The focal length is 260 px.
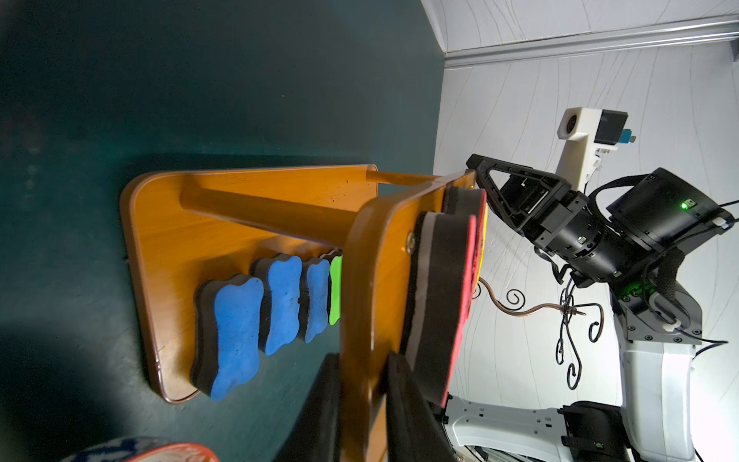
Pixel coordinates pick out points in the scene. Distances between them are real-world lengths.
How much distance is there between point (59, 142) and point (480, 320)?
853 millimetres

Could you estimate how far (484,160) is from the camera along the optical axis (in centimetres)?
30.5

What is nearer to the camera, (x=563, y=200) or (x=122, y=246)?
(x=122, y=246)

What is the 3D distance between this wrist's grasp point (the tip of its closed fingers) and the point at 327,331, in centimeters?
24.9

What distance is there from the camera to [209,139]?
16.5 centimetres

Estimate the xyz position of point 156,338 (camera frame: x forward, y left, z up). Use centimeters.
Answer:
(14.6, 11.9, -6.1)

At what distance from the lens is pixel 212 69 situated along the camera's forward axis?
0.527 ft

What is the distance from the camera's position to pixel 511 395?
746 millimetres

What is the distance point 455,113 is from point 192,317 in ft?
2.46

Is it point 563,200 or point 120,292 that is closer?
point 120,292

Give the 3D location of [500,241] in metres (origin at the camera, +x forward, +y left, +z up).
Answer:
(0.714, -0.371, -0.045)

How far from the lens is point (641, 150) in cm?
58.7

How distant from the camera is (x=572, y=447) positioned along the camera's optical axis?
1.277 ft

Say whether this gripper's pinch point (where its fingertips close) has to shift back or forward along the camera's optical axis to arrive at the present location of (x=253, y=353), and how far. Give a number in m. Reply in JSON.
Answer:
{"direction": "forward", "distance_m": 0.089}

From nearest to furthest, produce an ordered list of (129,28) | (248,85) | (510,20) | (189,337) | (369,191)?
1. (129,28)
2. (189,337)
3. (248,85)
4. (369,191)
5. (510,20)

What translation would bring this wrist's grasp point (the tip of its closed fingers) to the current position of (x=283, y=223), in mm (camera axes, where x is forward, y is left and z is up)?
(19, 36, 51)

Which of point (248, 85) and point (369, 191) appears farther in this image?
point (369, 191)

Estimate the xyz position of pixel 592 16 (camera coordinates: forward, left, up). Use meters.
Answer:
(0.505, -0.445, 0.380)

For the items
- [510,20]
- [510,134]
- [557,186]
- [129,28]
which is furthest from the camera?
[510,134]

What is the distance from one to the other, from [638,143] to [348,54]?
0.71 metres

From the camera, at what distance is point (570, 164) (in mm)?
277

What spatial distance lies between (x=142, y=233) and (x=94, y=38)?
0.276ft

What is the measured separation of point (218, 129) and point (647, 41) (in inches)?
33.46

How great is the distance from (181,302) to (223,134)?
0.10m

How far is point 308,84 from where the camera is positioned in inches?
9.24

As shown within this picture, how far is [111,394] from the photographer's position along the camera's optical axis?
0.14 metres

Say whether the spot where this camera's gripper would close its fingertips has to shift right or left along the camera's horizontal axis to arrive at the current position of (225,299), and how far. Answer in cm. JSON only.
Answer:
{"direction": "left", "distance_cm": 8.8}
